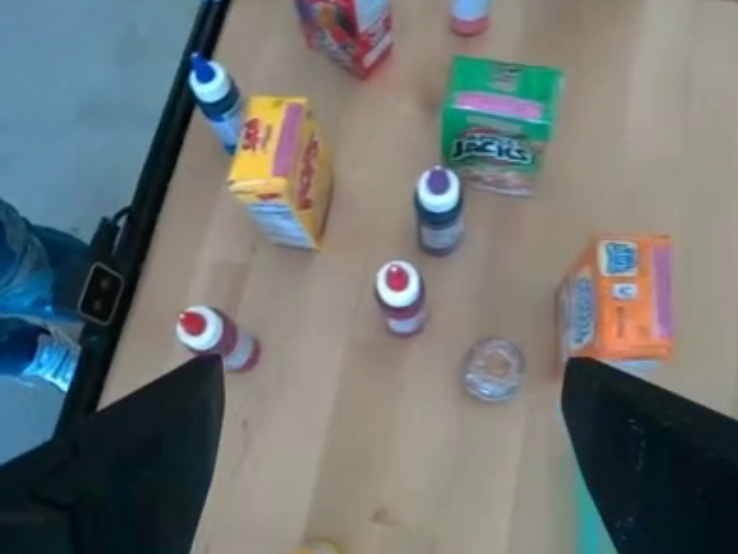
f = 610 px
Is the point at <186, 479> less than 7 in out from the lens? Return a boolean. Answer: True
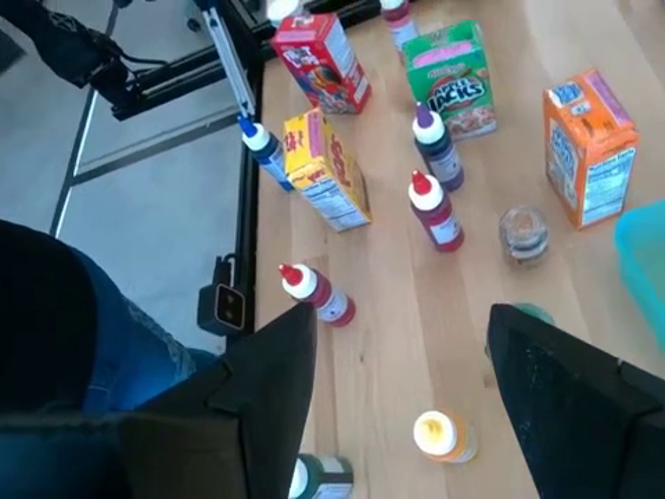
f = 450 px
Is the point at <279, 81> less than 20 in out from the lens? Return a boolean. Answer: False
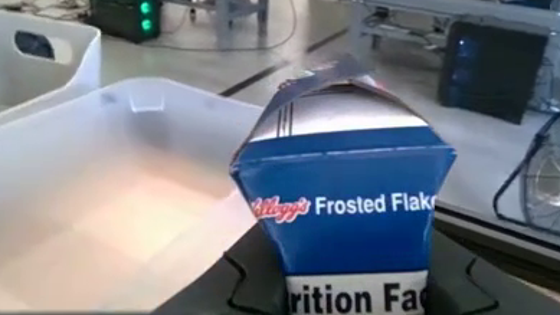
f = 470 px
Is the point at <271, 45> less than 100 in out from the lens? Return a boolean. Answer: False
